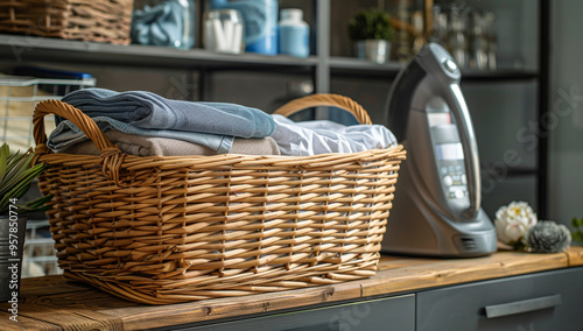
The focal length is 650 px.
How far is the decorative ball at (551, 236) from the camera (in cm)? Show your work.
Edges: (525, 236), (571, 236)
Actual size ≈ 8.2 cm
Apparent size = 571 - 525 = 46 px
Depth = focal length · actual size / apparent size = 650 · 8.2 / 46 = 115.9 cm
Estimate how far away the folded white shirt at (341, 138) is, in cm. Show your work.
Edges: (273, 132), (396, 145)
Actual size ≈ 17.1 cm
Apparent size = √((396 - 273)² + (145 - 132)²) = 124 px
Depth = focal length · actual size / apparent size = 650 · 17.1 / 124 = 89.6 cm
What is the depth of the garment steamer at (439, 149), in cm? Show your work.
Edges: (439, 44), (432, 255)
Actual size ≈ 36.0 cm
Apparent size = √((439 - 432)² + (255 - 44)²) = 211 px
Depth = focal length · actual size / apparent size = 650 · 36.0 / 211 = 110.9 cm
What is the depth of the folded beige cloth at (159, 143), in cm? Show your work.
Edges: (65, 149), (279, 149)
Actual size ≈ 24.9 cm
Apparent size = 279 - 65 = 214 px
Depth = focal length · actual size / apparent size = 650 · 24.9 / 214 = 75.6 cm
